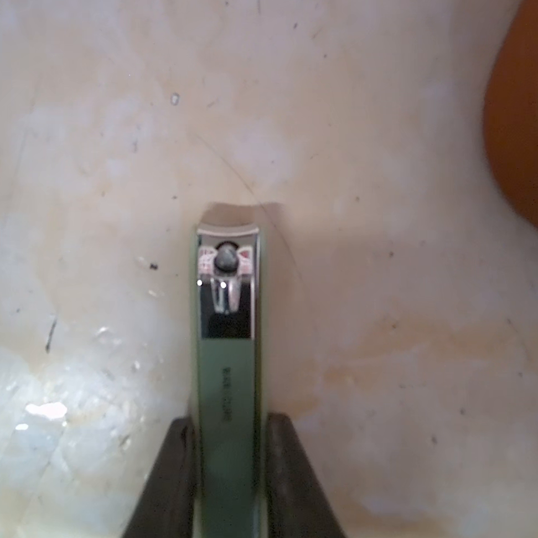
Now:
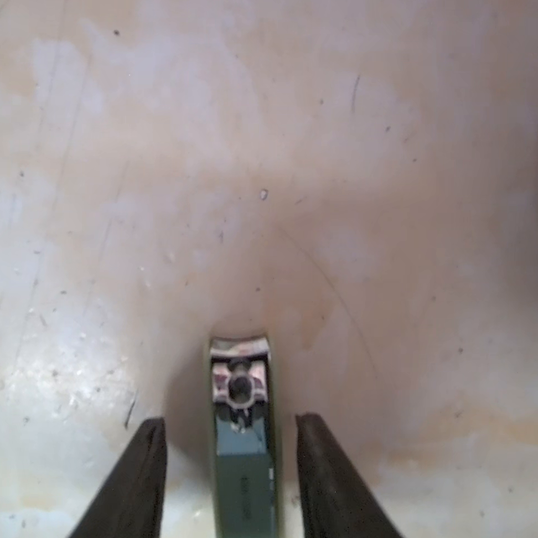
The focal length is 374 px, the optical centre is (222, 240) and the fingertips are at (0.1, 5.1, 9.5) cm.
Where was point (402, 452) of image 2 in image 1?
[339, 370]
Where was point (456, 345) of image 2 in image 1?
[386, 248]
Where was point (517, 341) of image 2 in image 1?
[452, 242]
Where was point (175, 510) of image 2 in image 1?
[101, 440]
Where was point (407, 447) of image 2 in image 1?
[343, 364]
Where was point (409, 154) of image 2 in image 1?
[319, 50]
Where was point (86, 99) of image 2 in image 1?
out of view
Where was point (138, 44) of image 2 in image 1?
out of view
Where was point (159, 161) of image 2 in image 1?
[71, 72]
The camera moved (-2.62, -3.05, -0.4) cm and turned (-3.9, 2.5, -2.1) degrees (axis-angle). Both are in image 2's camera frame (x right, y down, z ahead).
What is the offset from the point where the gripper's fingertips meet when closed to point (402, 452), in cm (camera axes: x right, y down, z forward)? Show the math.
Same point in image 1: (339, 370)
Lens distortion: small
Without the rotation = (339, 370) rotated by (3.9, -2.5, 2.1) degrees = (315, 344)
Shift in y = 344 - 452 = -108 px
Pixels from centre = 344 - 240 = 104 px
Depth = (focal length * move down - pixels from centre * move ahead) / shift = (374 * (-3.05) - 104 * (-0.4)) / (-108) = (-1140.7 - (-41.6)) / (-108) = -1099.1 / (-108) = 10.2 cm
Right of the camera: about 4.9 cm
Down from the camera: about 5.4 cm
Offset = (right, down, depth) - fingertips = (4.9, 5.4, 10.2) - (0.1, 5.1, 9.5) = (4.8, 0.3, 0.7) cm
Between the fingers? maybe
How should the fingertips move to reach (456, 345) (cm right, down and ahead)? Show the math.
Same point in image 1: (386, 248)
Lens distortion: small
Without the rotation = (386, 248) rotated by (3.9, -2.5, 2.1) degrees = (367, 228)
Shift in y = 228 - 345 = -117 px
Pixels from centre = 228 - 240 = -12 px
Depth = (focal length * move down - pixels from centre * move ahead) / shift = (374 * (-3.05) - (-12) * (-0.4)) / (-117) = (-1140.7 - 4.8) / (-117) = -1145.5 / (-117) = 9.8 cm
Right of the camera = (x - centre x) * depth / focal length = (456 - 222) * 9.8 / 374 = 6.1 cm
Down from the camera = (y - centre y) * depth / focal length = (345 - 240) * 9.8 / 374 = 2.8 cm
Offset = (right, down, depth) - fingertips = (6.1, 2.8, 9.8) - (0.1, 5.1, 9.5) = (6.0, -2.3, 0.3) cm
Between the fingers? no
